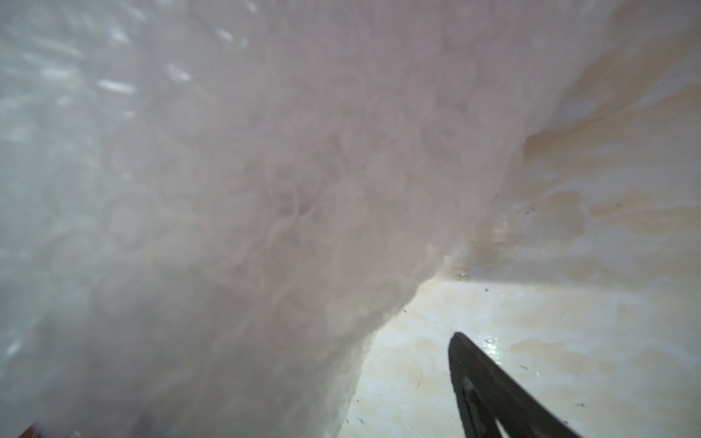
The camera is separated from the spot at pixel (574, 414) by 4.8 in.
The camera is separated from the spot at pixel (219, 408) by 3.3 in.
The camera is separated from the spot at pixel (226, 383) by 3.3 in.
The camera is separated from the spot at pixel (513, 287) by 4.1 in.
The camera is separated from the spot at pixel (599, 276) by 3.6 in.
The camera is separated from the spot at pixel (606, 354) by 4.1 in.
